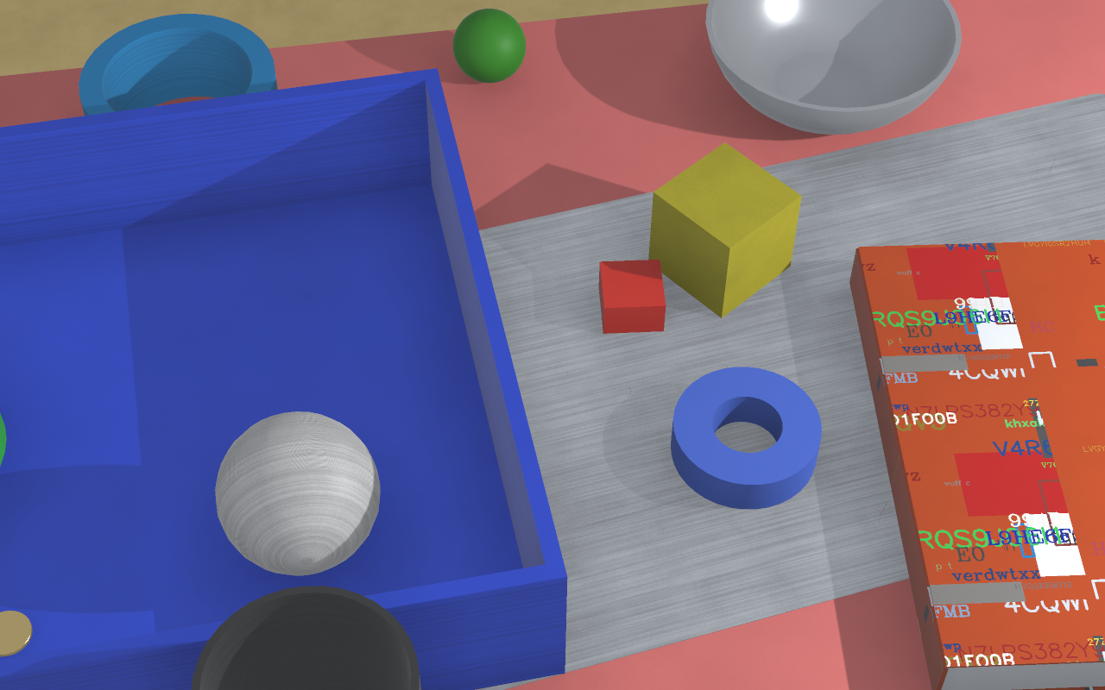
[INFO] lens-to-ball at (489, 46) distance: 0.966 m
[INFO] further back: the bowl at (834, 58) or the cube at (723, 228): the bowl
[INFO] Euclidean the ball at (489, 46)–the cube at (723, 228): 0.189 m
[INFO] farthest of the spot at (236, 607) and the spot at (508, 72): the spot at (508, 72)
